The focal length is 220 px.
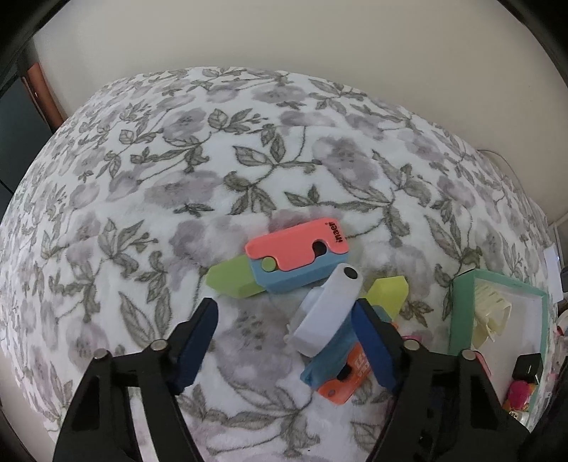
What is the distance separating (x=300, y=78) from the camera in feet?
0.930

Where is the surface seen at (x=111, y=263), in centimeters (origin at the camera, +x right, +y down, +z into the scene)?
(-16.1, 1.8, 15.8)

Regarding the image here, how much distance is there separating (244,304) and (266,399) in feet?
0.240

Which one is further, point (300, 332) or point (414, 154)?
point (414, 154)

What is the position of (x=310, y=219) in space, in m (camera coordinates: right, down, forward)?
(0.022, -0.021, 0.178)

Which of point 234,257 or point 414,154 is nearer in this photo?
point 234,257

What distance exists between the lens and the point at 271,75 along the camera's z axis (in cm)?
28.7

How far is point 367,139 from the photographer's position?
226 millimetres

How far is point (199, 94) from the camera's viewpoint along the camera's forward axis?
0.869ft

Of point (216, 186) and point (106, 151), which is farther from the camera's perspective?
point (106, 151)

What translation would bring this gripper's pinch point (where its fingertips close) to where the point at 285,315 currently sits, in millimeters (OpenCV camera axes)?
(2, 17, 22)

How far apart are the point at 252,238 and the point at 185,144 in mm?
150

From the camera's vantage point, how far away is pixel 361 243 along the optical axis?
175 millimetres

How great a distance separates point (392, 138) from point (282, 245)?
0.212 m

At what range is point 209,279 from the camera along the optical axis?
149mm

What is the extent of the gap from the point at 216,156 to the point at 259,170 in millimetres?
54

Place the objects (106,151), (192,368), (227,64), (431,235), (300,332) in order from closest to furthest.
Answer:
(192,368) → (300,332) → (431,235) → (106,151) → (227,64)

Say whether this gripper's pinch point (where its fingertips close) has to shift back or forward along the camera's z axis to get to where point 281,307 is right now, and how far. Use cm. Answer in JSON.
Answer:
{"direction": "forward", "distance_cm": 2.4}

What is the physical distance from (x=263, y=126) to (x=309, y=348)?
23.2 centimetres

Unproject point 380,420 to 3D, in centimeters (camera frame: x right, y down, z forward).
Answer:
(7.8, 14.1, 11.8)

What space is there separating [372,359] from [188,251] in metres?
0.151

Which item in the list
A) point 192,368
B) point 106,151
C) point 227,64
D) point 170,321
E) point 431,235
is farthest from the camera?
point 227,64

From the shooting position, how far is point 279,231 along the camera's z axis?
15.8cm

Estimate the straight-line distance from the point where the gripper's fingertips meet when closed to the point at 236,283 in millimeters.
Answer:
37

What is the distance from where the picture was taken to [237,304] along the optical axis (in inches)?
6.04

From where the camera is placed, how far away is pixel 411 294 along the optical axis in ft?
0.523

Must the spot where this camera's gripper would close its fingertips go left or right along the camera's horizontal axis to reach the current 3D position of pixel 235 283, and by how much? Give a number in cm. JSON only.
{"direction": "left", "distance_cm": 3.2}
